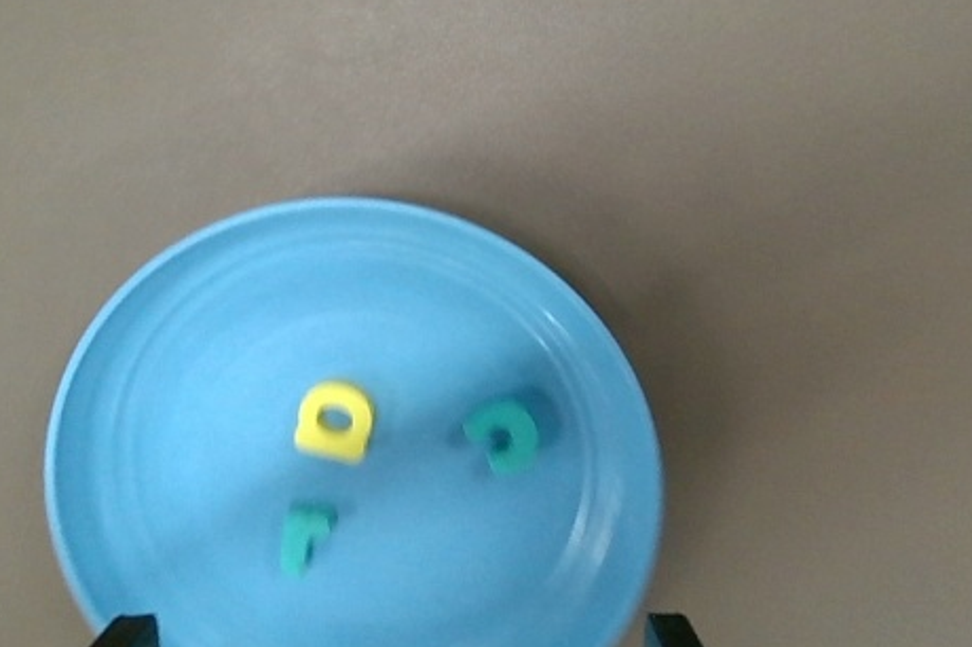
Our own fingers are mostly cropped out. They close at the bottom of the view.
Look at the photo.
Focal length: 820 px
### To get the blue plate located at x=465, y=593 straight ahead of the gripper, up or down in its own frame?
Down.

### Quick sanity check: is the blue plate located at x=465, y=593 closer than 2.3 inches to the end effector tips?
No.

